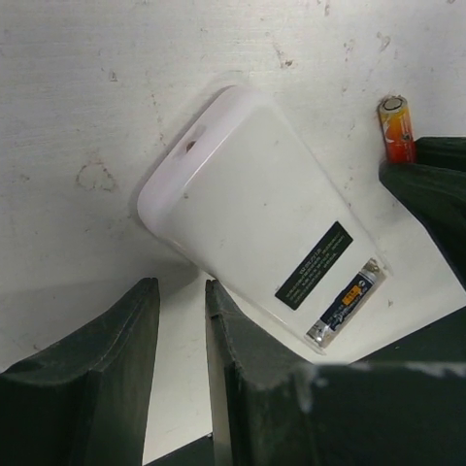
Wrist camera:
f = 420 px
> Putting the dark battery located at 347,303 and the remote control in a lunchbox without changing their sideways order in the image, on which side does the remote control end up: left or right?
Left
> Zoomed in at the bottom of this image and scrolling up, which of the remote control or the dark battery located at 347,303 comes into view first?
The dark battery
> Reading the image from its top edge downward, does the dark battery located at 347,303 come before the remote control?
No
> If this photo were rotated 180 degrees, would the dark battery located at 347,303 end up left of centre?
Yes
